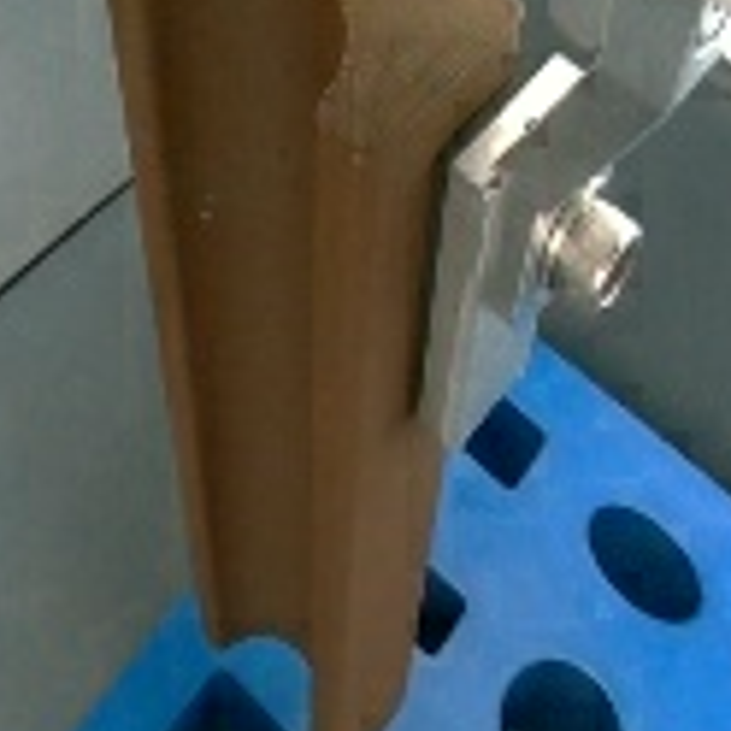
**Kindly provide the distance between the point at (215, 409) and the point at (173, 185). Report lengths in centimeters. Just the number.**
4.1

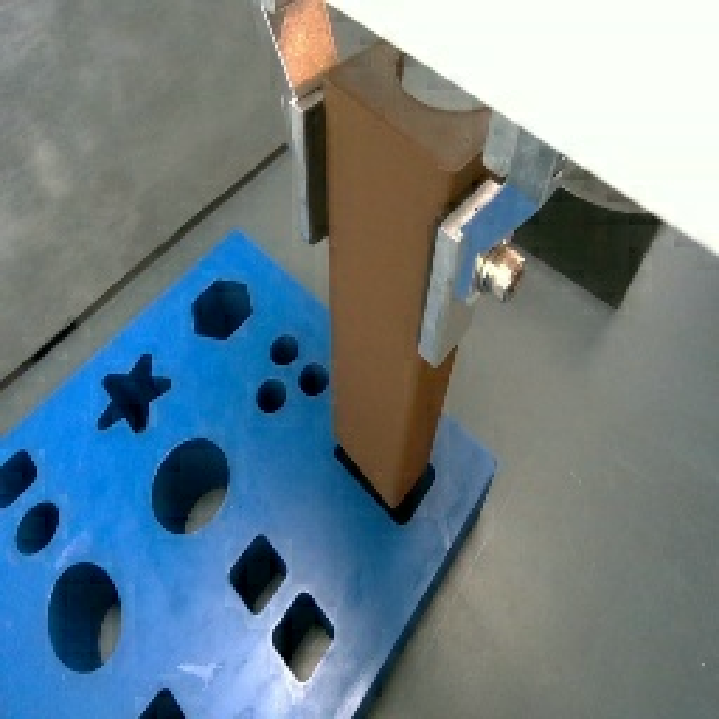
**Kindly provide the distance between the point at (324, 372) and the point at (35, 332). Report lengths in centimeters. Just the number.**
24.8

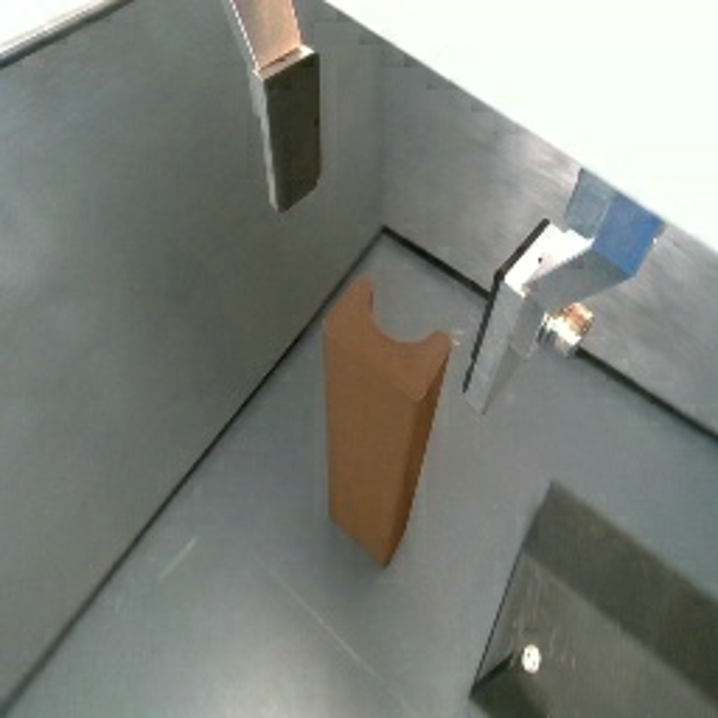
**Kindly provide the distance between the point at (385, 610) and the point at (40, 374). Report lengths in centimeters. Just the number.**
23.1

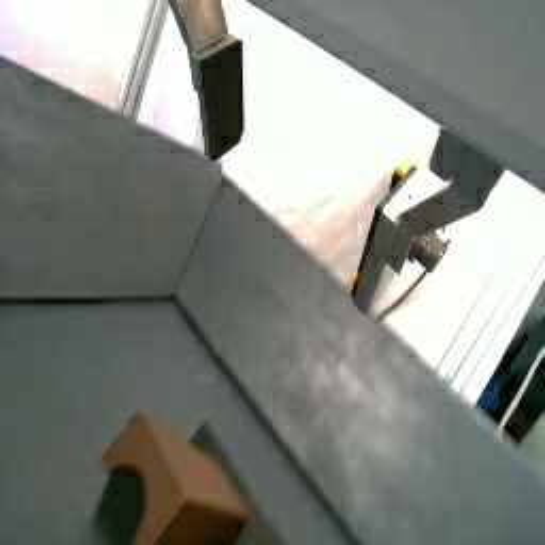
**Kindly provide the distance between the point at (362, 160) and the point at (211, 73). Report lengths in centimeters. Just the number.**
52.0

